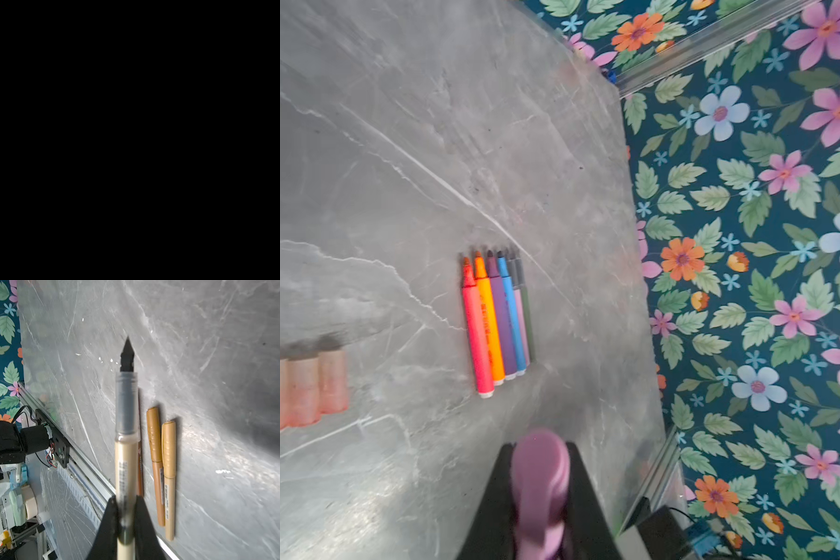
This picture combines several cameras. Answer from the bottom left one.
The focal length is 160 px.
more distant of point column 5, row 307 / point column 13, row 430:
point column 5, row 307
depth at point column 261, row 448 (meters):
0.13
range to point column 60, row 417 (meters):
0.36
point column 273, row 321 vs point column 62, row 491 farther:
point column 62, row 491
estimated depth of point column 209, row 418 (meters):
0.15
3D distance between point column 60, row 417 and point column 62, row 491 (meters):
0.20
